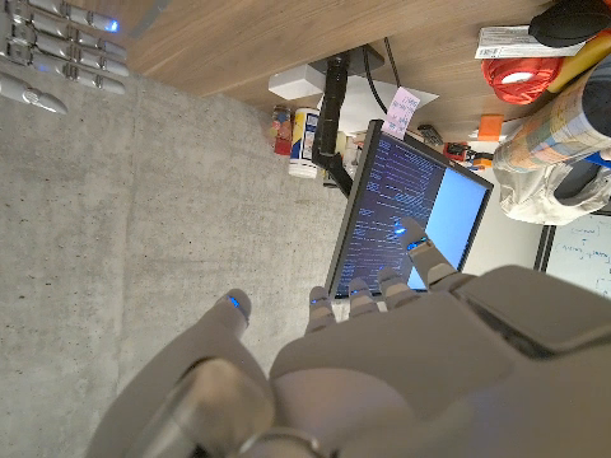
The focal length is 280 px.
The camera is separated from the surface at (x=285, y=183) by 50.3 in.
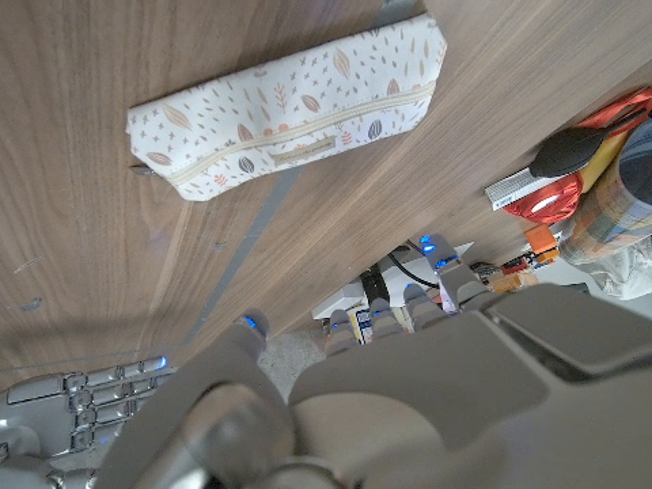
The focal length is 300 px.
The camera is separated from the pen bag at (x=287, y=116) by 8.0 in.
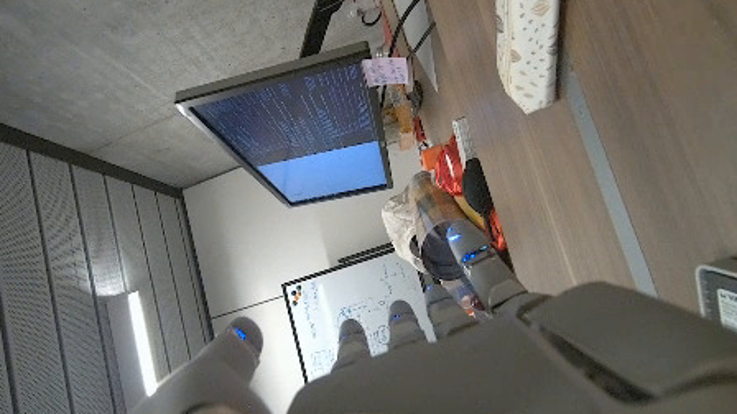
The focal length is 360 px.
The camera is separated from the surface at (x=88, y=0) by 43.5 in.
